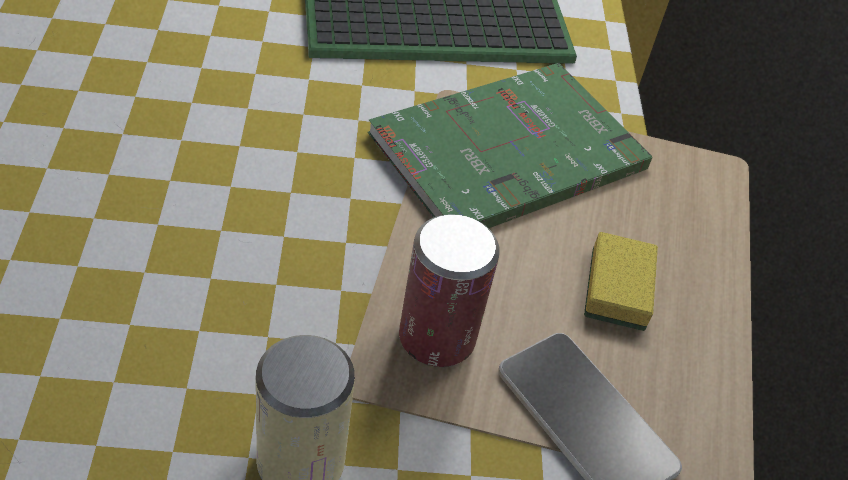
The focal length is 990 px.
Operator: Which lies at the greater depth: the phone at (586, 413) or the keyboard at (439, 30)?
(A) the keyboard
(B) the phone
Robot: A
Operator: how about the book at (508, 146), is it farther than 30 inches from the camera
(A) Yes
(B) No
Robot: A
Operator: Please compare point (9, 76) and the can at (447, 289) and say which is nearer to the camera.
(A) point (9, 76)
(B) the can at (447, 289)
Robot: B
Operator: Distance from camera to point (488, 216): does it exceed 30 inches?
(A) Yes
(B) No
Robot: A
Operator: Under 30 inches from the camera, point (1, 60)?
(A) Yes
(B) No
Robot: B
Operator: I'd like the distance from the camera to point (601, 126).
(A) 22.1 inches
(B) 73.8 inches
(C) 40.4 inches
Robot: C
Operator: Now find how far point (92, 173) is from the phone at (586, 413).
(A) 9.3 inches
(B) 19.7 inches
Robot: B
